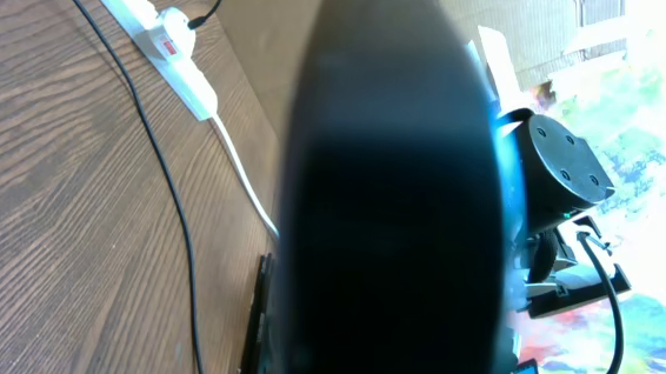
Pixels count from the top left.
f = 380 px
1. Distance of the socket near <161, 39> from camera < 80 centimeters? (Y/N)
Y
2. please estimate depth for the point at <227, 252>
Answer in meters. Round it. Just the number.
0.52
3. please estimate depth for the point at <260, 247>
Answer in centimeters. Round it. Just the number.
63
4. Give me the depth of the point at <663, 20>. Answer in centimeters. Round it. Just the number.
84
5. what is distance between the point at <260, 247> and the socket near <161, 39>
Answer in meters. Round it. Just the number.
0.34
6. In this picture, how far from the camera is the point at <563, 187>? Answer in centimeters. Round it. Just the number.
18
